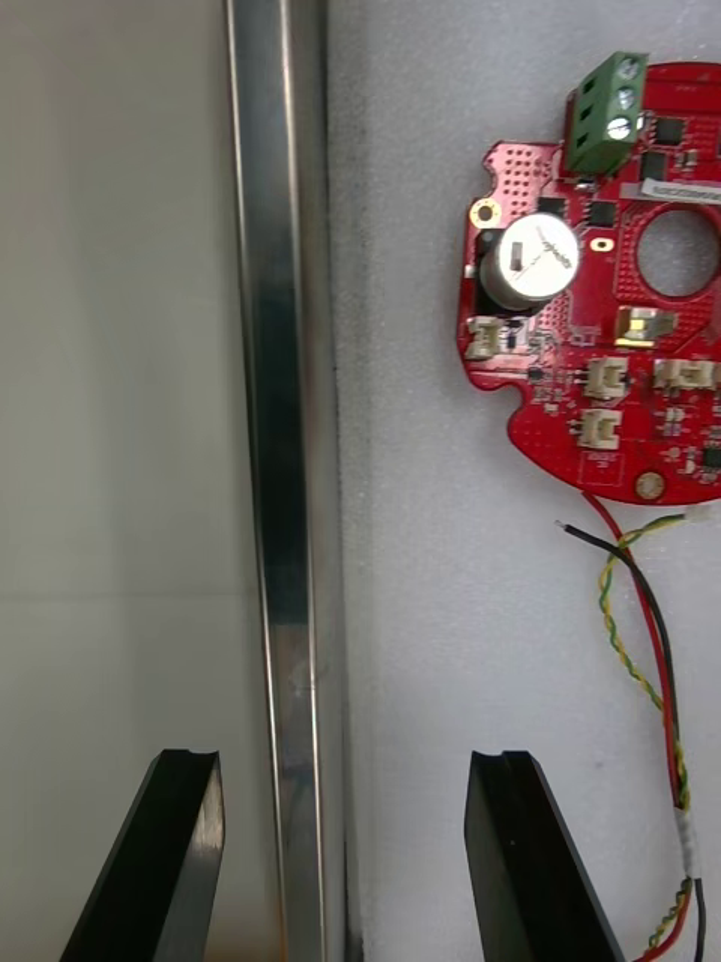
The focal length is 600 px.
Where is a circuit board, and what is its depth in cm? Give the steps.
Pixel: (607, 382)
Endpoints: (588, 75), (588, 492)
Apparent span = 492 - 75 = 417 px
Physical span ≈ 8.2 cm
Depth = focal length * physical span / apparent span = 600 * 8.2 / 417 = 11.8 cm
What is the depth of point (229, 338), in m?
0.139
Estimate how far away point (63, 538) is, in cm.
15.4
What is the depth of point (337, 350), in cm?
13.3
